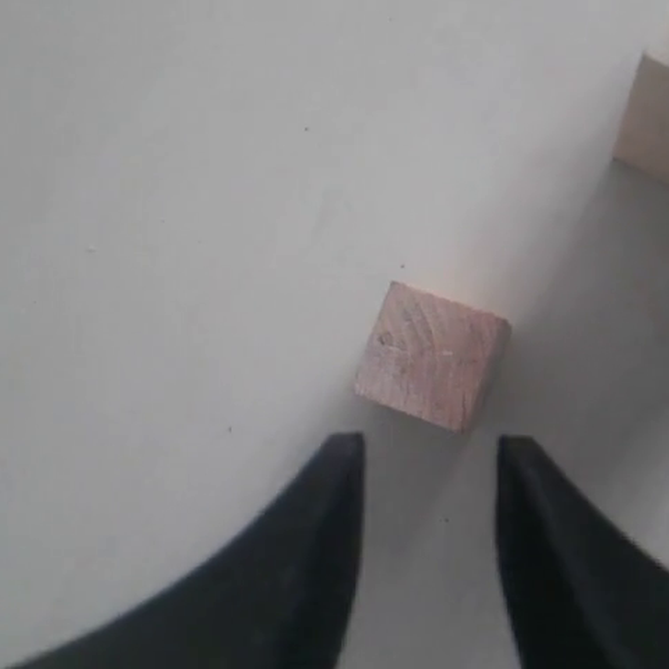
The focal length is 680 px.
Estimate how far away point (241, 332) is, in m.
0.263
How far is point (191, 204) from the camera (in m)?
0.274
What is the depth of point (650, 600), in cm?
7.1
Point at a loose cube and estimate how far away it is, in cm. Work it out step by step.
Location: (432, 356)
Endpoints: (369, 334), (488, 378)
Apparent size = √((488 - 369)² + (378 - 334)²) = 127 px
Physical size ≈ 4.0 cm
Distance from the camera = focal length × physical size / apparent size = 680 × 4.0 / 127 = 21.4 cm
